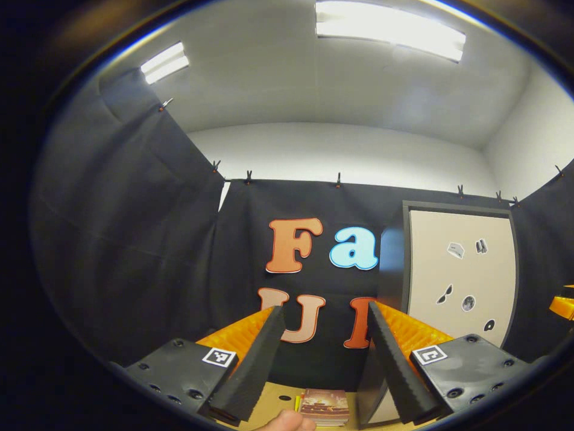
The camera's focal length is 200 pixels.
If I drew a straight line from the point at column 189, row 199 to the point at column 451, row 152, how long would it be, in cm?
Answer:
Approx. 245.6cm
If I drew a straight line from the point at column 202, row 192 to the point at column 445, row 242, how long would it be, in cm?
Answer:
Approx. 108.1cm
If I drew a straight line from the point at column 315, row 138 to the point at column 467, row 229, how long would it be, in cm?
Answer:
Approx. 185.9cm
From where this photo was taken, how far away is the point at column 451, row 152, in cm?
Answer:
Approx. 145.3cm
Quick one: depth of the point at column 202, row 192, in cm?
Answer:
Approx. 97.9cm
